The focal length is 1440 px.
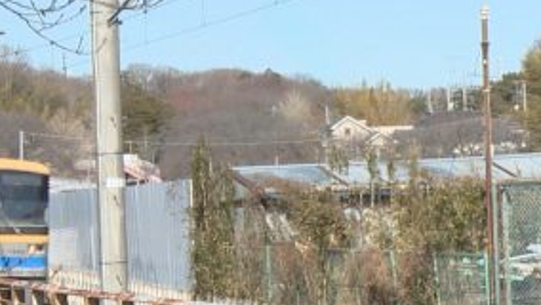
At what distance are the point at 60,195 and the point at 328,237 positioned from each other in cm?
2642

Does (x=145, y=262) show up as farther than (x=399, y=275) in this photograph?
Yes

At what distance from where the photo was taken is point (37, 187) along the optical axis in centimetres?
3558

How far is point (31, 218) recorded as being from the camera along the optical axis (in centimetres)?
3558

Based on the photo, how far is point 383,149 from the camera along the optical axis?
99.9 feet

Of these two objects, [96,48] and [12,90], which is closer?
[96,48]

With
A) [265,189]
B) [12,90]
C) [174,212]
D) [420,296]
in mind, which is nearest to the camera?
[420,296]

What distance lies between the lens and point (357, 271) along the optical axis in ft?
84.0

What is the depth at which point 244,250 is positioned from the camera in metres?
29.3

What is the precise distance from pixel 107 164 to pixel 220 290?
40.0ft

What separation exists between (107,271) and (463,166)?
19997 mm

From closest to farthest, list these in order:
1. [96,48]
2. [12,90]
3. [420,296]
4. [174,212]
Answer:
1. [96,48]
2. [420,296]
3. [174,212]
4. [12,90]

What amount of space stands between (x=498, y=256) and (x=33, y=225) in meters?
16.0

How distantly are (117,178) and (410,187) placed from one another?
30.8 ft

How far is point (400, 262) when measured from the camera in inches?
964

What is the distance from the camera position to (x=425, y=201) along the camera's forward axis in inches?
1001

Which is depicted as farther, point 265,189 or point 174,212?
point 174,212

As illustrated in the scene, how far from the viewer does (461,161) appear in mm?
38963

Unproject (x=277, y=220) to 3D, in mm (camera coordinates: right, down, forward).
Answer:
(135, 1349, 28799)

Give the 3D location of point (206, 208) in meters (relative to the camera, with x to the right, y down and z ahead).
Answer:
(-1.33, 1.17, 30.24)

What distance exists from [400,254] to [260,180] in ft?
23.3

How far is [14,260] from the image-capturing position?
1382 inches

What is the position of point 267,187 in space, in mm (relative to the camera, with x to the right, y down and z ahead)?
(-56, 723, 29639)
